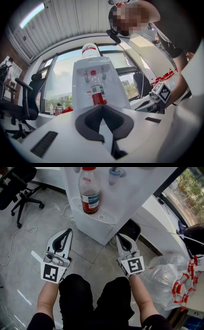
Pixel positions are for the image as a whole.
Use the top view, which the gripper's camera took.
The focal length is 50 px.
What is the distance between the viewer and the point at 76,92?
0.236 m

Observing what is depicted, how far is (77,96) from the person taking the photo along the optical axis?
0.230 m

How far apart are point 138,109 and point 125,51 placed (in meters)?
1.749

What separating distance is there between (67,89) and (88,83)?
88.2cm

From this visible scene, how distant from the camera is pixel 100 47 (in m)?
1.642

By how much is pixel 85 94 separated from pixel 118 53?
64.93 inches

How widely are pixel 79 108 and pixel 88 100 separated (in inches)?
2.18

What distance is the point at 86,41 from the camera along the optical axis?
4.739ft

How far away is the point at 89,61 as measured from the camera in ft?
1.097

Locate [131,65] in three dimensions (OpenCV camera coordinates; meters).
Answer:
(0.878, -0.469, 1.225)

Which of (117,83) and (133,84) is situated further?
(133,84)

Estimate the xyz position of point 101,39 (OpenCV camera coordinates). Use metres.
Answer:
(0.010, -1.601, 1.489)

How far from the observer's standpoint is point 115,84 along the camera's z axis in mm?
281

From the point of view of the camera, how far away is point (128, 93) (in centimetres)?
94.4

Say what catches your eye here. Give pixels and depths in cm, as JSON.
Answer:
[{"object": "dispenser", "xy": [80, 91], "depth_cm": 24.6}]

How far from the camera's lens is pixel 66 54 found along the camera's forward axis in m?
1.447

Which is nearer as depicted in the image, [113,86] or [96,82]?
[96,82]

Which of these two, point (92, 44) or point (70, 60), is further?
point (70, 60)
